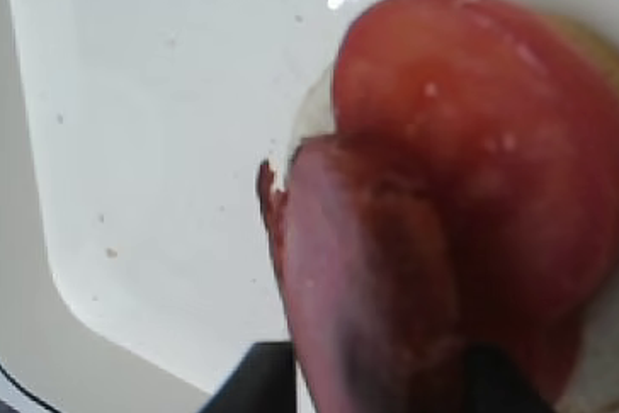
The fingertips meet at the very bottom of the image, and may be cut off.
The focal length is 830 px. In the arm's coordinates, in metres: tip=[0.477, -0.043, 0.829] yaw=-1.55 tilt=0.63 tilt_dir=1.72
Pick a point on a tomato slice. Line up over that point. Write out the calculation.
Tomato slice: at (453, 73)
Where the gripper would land: (379, 409)
Gap right in the picture ≈ -0.007 m (measured in the arm's xy plane; from this camera angle, the point appears right of the landing spot)
Gap up in the picture ≈ 0.041 m
Picture right, in the arm's axes = (cos(yaw), sin(yaw)) = (cos(-1.55), sin(-1.55)) = (0.021, -1.000)
Picture up, in the arm's axes = (-sin(yaw), cos(yaw)) = (1.000, 0.021)
Move = gap right * picture right + gap up * picture up = -0.007 * (0.021, -1.000) + 0.041 * (1.000, 0.021) = (0.041, 0.008) m
New position = tip + move = (0.477, -0.043) + (0.041, 0.008) = (0.518, -0.035) m
Length of the move = sqrt(0.041^2 + 0.008^2) = 0.042 m
Lined up already (within 0.02 m)? 0.042 >= 0.02, so no
